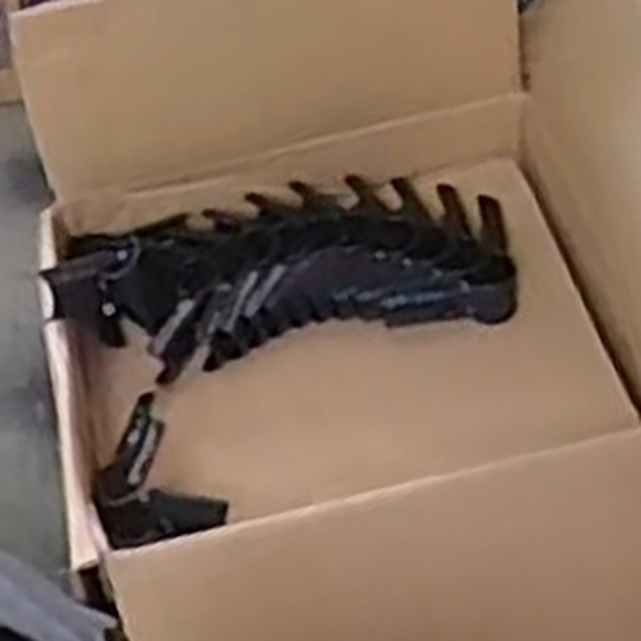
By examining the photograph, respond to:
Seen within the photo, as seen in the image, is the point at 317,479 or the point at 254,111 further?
the point at 254,111

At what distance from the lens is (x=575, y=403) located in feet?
2.82

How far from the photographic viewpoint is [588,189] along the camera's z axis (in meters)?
0.90

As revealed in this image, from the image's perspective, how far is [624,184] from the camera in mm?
844

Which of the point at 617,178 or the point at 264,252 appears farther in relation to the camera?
the point at 264,252

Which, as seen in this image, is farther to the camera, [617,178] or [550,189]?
[550,189]

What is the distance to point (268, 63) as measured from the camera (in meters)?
0.94

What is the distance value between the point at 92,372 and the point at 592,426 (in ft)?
0.98

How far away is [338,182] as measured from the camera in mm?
1007

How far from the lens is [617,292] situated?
0.87 metres

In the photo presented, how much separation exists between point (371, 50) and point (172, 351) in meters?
0.23

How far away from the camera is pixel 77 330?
36.44 inches

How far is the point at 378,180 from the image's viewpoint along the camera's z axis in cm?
101.4

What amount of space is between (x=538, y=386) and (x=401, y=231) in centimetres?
14.2

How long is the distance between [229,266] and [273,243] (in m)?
0.03

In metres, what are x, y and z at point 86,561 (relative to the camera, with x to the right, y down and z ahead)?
(-0.121, 0.125, 0.776)

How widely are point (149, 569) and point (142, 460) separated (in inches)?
4.12

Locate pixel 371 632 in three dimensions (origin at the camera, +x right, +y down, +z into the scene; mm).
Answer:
(27, 166, 811)

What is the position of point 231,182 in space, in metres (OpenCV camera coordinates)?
(-0.059, -0.092, 0.991)

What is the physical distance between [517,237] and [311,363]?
16.2 cm

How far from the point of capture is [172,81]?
92.2cm
